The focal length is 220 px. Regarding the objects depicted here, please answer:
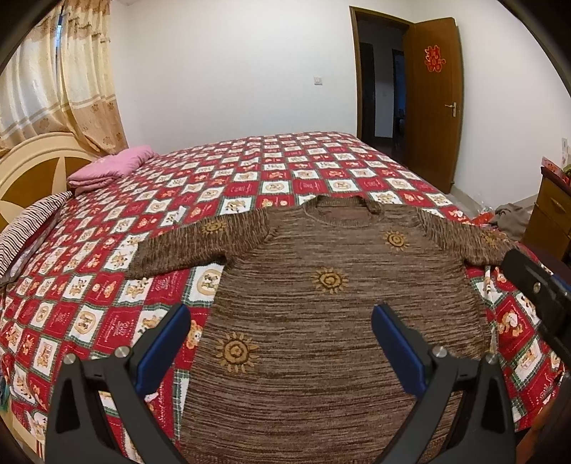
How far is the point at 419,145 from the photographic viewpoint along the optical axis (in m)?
2.004

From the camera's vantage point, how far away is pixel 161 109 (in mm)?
1629

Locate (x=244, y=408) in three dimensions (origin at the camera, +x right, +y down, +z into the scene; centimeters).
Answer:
(-3.7, 17.0, 17.5)

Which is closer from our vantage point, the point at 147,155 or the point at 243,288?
the point at 243,288

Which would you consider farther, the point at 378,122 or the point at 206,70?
the point at 378,122

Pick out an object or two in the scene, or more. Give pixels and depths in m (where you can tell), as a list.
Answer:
- striped pillow (28, 228)
- small brown knitted sweater (321, 321): 0.251 m
- folded pink blanket (110, 167): 0.945 m

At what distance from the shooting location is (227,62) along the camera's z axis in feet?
4.921

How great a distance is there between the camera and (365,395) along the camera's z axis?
17.4cm

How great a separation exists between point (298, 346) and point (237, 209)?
1.163 ft

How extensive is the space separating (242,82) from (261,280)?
2097mm

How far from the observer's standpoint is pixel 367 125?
3.279 metres

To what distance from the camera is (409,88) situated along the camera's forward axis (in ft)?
5.816

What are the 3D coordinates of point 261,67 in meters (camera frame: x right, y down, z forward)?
(-0.177, -1.669, 1.589)

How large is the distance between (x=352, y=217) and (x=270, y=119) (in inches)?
75.12

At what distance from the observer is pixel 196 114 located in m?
1.753

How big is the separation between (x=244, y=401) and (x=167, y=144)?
7.646ft

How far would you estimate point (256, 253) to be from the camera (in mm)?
364

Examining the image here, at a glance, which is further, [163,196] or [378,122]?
[378,122]
